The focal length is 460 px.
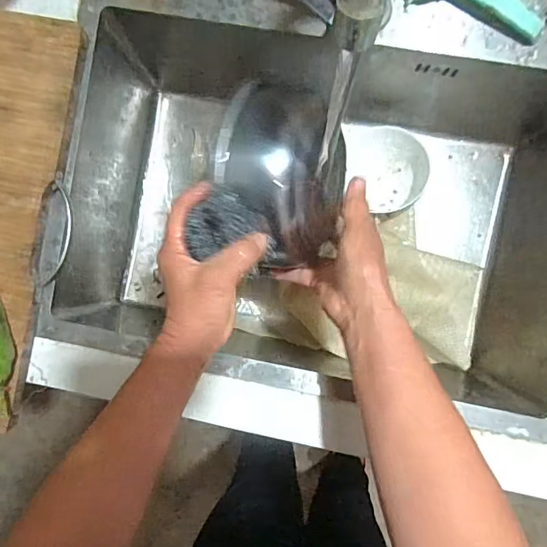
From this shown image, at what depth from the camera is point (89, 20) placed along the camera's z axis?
48.5cm

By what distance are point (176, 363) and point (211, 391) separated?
0.13 metres

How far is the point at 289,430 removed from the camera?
0.48m

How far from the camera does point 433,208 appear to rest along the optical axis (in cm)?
69.2

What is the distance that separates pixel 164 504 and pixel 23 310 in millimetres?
950

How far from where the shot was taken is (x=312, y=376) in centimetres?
48.1

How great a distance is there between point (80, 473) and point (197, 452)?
3.179 ft

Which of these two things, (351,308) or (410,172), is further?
(410,172)

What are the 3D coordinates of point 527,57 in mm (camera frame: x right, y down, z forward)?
(243, -207, 478)

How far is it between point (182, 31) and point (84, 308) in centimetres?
37.8

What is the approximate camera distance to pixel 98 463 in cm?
33.4

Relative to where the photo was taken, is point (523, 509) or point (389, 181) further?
point (523, 509)

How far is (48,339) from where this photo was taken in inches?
19.42

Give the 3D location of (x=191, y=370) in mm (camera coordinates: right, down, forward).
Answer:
(-69, 81, 374)

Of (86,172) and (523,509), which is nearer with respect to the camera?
(86,172)

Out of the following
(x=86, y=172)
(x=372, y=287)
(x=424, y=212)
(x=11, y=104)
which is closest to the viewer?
(x=372, y=287)

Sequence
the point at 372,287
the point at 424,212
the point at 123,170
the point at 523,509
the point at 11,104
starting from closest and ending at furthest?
the point at 372,287 → the point at 11,104 → the point at 123,170 → the point at 424,212 → the point at 523,509

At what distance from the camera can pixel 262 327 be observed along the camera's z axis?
2.146 feet

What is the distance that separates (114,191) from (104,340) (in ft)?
0.68

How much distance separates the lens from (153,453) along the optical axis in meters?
0.36

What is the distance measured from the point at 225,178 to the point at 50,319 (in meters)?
0.27

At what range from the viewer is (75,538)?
0.31 m

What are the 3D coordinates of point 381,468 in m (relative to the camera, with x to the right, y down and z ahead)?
(0.081, 0.149, 0.352)
